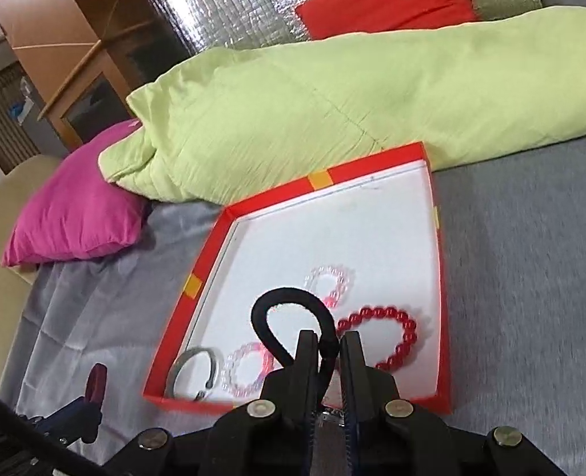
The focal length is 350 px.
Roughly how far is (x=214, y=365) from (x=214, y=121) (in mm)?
289

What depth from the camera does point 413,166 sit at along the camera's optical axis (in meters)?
0.35

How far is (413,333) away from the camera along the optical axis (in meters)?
0.21

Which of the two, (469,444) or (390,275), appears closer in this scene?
(469,444)

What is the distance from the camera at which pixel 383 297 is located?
252 millimetres

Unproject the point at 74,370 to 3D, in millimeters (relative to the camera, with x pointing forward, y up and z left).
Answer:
(442, -200, 346)

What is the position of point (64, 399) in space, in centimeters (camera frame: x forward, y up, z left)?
(40.3, -23.4, 34.9)

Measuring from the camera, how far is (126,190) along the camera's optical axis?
1.904 feet

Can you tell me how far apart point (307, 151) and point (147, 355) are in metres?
0.30

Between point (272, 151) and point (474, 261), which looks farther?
point (272, 151)

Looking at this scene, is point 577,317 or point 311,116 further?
point 311,116

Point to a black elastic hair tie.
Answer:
[286,296]

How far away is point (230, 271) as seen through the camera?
39.3 cm

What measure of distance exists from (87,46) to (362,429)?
1.09 metres

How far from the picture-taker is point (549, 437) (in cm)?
12.4

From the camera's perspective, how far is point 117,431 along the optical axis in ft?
0.97

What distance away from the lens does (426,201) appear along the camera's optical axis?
30.3cm

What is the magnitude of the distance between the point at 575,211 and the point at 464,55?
0.20m
